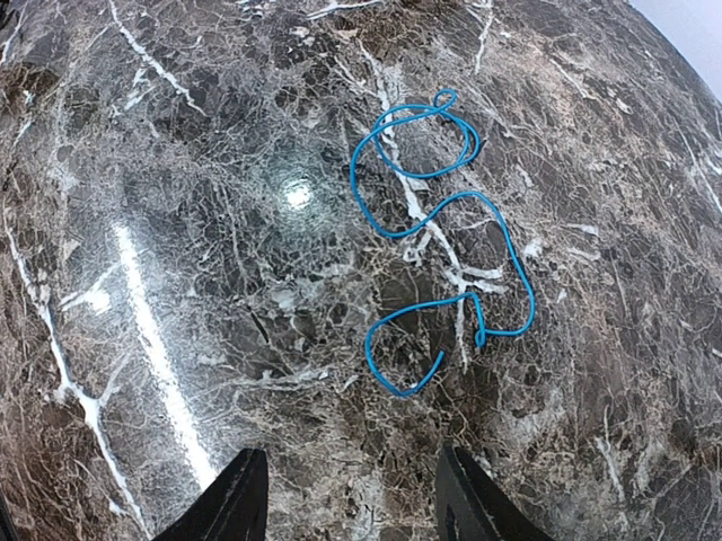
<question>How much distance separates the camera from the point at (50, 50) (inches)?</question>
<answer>10.6 in</answer>
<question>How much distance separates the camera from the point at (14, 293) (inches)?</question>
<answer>7.7 in</answer>
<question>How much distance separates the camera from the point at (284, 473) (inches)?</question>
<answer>6.7 in</answer>
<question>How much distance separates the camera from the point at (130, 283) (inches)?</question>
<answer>7.8 in</answer>
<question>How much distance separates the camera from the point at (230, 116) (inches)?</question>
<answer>9.0 in</answer>
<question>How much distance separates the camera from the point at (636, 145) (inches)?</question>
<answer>8.7 in</answer>
